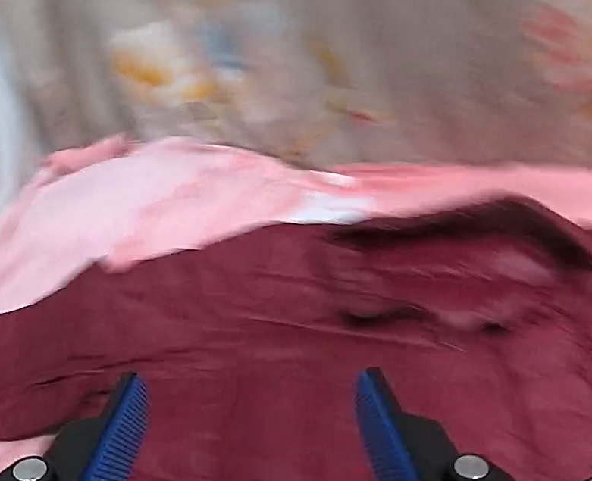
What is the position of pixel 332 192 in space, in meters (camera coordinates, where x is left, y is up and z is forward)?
(-0.048, 0.062, 0.609)

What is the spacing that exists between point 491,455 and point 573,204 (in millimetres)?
306

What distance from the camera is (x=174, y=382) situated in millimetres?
369

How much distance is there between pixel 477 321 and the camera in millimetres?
359

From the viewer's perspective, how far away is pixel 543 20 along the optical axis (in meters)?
0.353

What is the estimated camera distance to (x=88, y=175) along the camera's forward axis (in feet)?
2.181

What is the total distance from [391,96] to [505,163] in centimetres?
15.2

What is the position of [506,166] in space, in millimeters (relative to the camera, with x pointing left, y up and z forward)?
(-243, 85, 493)

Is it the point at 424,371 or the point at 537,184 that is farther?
the point at 537,184

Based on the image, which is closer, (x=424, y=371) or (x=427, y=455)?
(x=427, y=455)

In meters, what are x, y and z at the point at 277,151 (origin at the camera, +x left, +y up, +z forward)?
(0.024, 0.117, 0.610)

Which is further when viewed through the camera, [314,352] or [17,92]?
[17,92]

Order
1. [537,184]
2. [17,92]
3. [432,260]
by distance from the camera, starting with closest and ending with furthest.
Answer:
[432,260] < [537,184] < [17,92]

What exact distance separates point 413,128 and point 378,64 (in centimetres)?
8.5

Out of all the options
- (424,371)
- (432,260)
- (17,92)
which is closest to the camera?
(424,371)

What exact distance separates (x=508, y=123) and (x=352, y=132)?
0.607 ft

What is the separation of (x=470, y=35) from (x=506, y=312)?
0.843 ft

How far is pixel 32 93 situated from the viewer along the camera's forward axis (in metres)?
0.574

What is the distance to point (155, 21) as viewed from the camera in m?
0.532

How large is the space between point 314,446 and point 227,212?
1.172ft

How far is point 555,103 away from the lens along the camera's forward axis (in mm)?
410

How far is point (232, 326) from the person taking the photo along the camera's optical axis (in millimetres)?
415

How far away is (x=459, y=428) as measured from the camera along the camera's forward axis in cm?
28.1
